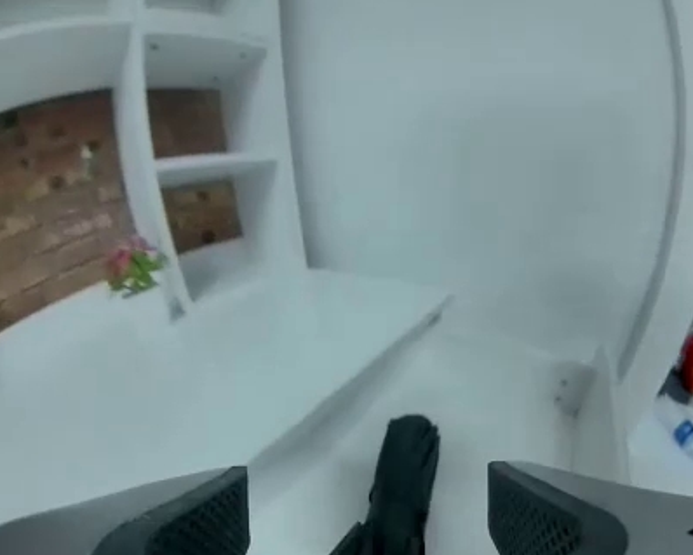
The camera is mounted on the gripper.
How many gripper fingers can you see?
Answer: There are two gripper fingers in view.
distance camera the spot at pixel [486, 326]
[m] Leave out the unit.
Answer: 0.576
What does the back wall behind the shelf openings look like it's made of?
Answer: It looks like brown brick, or a brick-patterned panel.
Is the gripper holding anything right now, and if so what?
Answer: No, nothing between the fingers
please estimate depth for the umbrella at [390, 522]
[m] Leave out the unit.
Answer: 0.151
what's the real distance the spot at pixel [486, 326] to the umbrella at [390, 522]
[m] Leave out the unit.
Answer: 0.530
